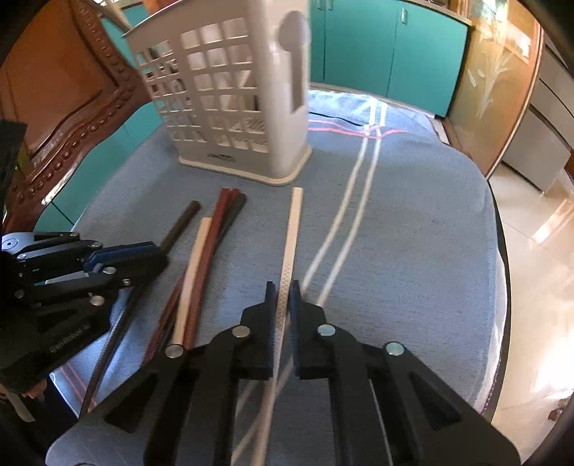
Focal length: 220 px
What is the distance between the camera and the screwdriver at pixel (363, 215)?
Can't see any screwdriver
Give the depth of the white chopstick at pixel (292, 229) relative to the camera.
~148 mm
So how far away from us is the point at (424, 318) in this picture?
~110 mm
